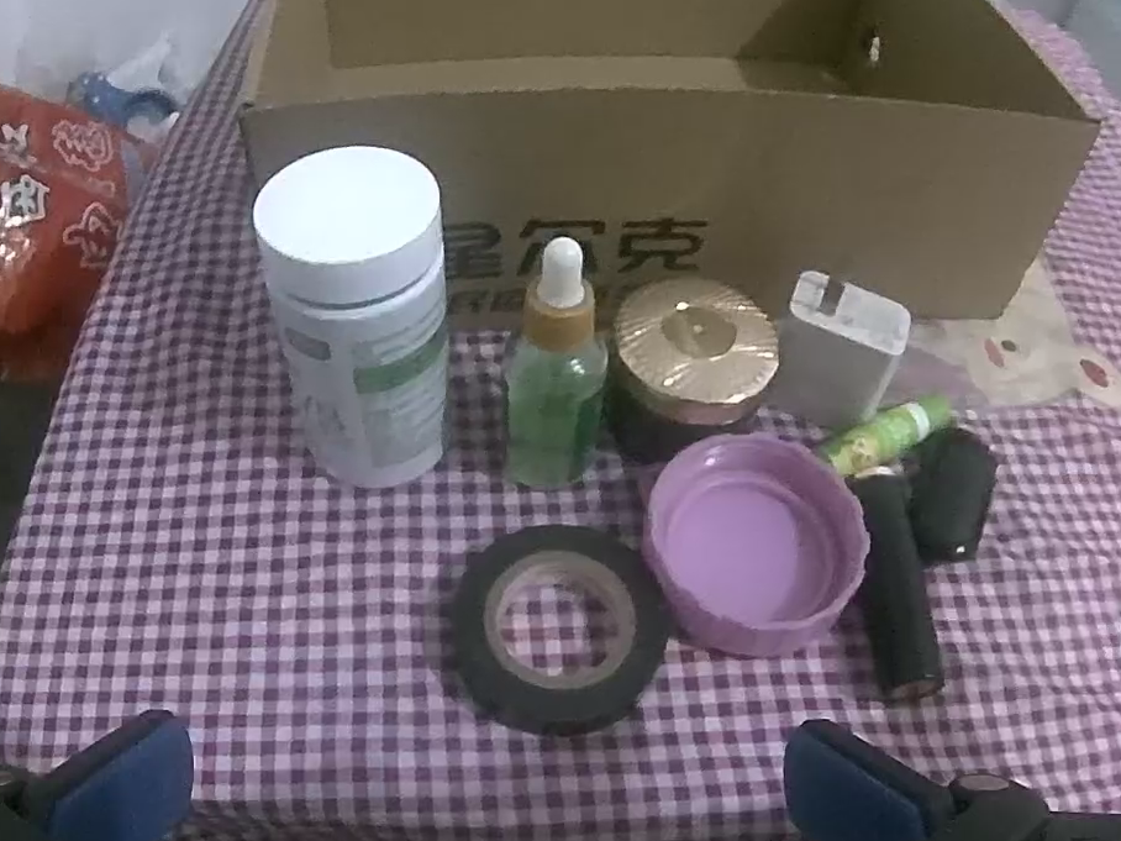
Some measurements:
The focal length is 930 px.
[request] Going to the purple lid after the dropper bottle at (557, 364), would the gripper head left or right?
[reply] Right
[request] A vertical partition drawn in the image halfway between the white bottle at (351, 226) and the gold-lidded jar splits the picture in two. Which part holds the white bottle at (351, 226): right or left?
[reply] Left
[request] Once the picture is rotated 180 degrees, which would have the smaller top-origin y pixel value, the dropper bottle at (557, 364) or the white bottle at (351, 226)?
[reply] The dropper bottle
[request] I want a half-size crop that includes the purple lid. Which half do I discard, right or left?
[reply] Left
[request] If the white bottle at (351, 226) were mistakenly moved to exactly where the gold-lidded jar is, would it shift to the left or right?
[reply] Right
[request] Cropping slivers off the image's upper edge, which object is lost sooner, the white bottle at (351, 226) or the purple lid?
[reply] The white bottle
